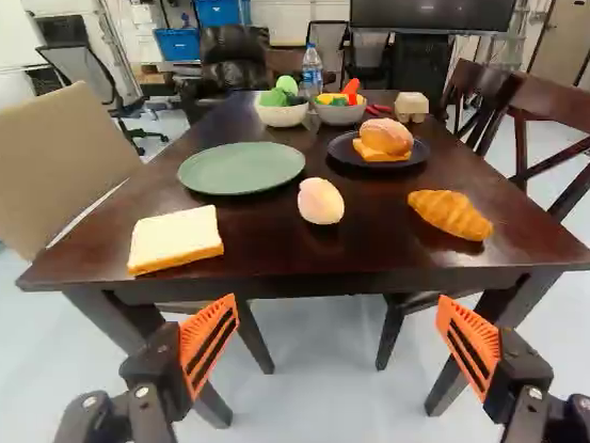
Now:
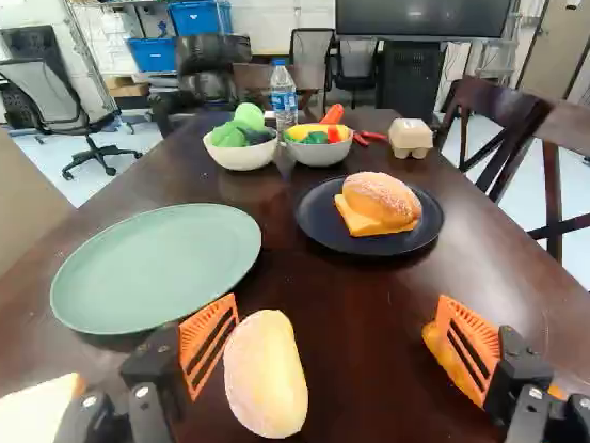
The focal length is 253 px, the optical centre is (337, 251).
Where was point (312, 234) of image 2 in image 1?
[338, 157]
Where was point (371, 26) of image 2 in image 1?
[384, 19]
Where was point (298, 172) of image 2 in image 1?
[322, 131]
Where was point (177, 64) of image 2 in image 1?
[201, 53]
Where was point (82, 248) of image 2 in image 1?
[187, 160]
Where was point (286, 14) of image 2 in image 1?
[303, 7]
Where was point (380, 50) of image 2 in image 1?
[391, 42]
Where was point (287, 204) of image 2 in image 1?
[315, 149]
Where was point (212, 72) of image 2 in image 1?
[234, 61]
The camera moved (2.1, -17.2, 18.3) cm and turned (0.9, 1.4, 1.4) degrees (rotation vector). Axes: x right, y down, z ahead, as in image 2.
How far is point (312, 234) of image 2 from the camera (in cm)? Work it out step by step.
Match in image 1: (338, 157)
Lens distortion: small
With the camera's turn undone = (338, 157) rotated by (-0.9, -1.4, -1.4) degrees = (330, 162)
Disparity in y = 162 - 234 = -72 px
Pixels from centre = 162 - 251 = -89 px
Depth = (focal length * move down - pixels from centre * move ahead) / disparity = (253 * (-17.2) - (-89) * 18.3) / (-72) = (-4351.6 - (-1628.7)) / (-72) = -2722.9 / (-72) = 37.8 cm
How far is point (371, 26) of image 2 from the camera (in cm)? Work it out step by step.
Match in image 1: (384, 19)
Lens distortion: small
With the camera's turn undone = (384, 19) rotated by (-0.9, -1.4, -1.4) degrees = (371, 26)
Disparity in x = 371 - 371 = 0 px, too small to triangulate
Depth: about 260.3 cm
